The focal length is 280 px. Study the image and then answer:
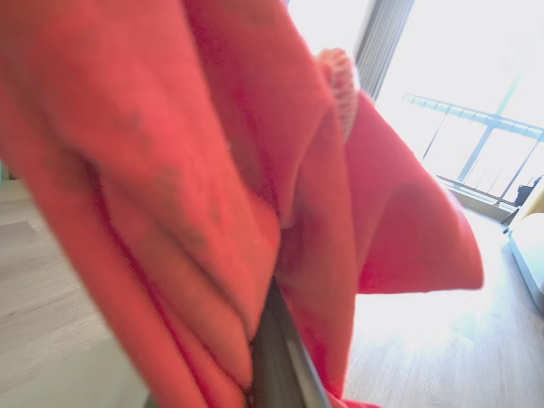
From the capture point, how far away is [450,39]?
3002 mm

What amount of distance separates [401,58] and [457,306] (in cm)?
276.3

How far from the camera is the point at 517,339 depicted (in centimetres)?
119.5

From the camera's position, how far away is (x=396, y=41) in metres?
2.933

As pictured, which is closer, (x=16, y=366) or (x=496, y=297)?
(x=16, y=366)

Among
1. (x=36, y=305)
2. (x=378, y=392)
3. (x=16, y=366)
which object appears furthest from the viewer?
(x=378, y=392)

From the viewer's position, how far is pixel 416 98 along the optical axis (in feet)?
10.669

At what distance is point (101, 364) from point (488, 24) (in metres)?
3.906

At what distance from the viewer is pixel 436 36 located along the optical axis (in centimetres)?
304.7

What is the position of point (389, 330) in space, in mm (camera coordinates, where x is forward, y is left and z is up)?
(1005, -395, -430)

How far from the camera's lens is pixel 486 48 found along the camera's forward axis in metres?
2.878

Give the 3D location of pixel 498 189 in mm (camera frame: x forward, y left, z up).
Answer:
(3086, -2273, 147)

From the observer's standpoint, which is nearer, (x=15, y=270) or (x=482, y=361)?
(x=15, y=270)

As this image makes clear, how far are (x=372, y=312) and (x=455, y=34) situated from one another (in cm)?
318.5

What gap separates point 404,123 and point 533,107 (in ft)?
3.522

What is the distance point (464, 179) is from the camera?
3211mm

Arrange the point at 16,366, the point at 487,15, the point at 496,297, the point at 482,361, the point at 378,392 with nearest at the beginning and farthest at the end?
the point at 16,366, the point at 378,392, the point at 482,361, the point at 496,297, the point at 487,15

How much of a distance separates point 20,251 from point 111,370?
0.522m

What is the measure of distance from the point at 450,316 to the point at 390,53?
106.56 inches

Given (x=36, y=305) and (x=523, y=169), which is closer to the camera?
(x=36, y=305)

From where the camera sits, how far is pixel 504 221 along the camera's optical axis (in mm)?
2896

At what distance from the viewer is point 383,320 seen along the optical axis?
1.046 meters

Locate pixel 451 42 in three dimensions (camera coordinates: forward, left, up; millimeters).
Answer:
(2998, -1801, 1624)
